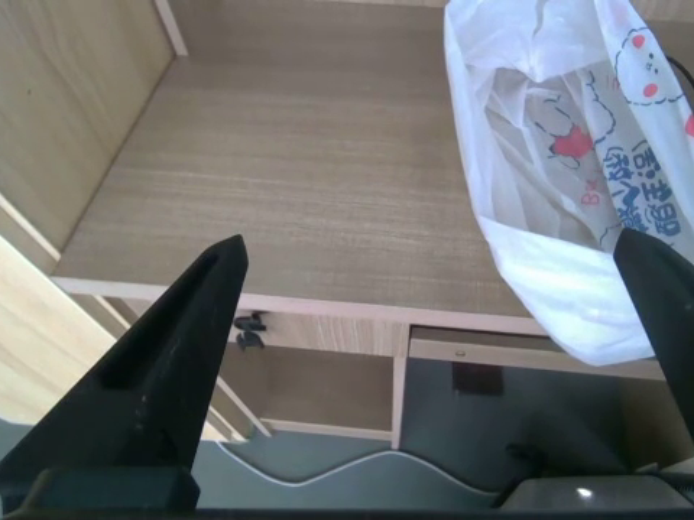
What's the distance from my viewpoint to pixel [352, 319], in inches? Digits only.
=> 18.0
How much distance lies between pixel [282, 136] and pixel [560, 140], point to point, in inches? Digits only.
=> 11.5
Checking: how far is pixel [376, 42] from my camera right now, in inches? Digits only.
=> 24.0
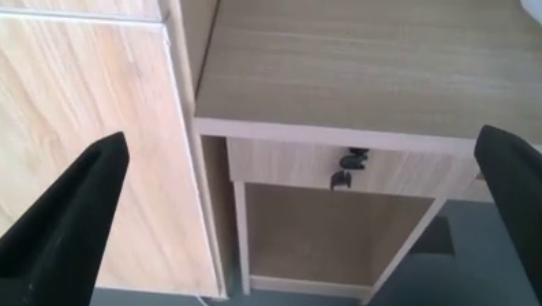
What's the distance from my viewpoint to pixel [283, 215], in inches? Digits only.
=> 39.9
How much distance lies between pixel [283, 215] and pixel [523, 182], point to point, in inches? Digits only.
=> 36.1
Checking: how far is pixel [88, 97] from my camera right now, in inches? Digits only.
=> 17.0
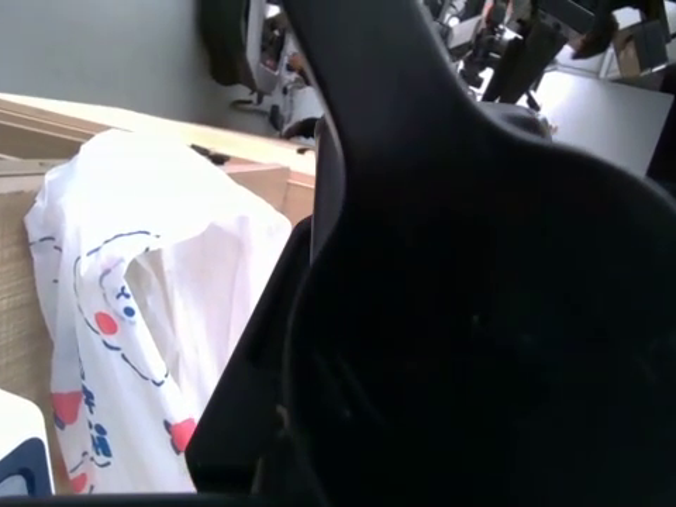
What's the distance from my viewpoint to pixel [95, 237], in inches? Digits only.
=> 9.4
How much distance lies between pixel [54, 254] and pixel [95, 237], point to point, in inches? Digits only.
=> 1.4
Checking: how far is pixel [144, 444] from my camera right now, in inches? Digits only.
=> 11.1
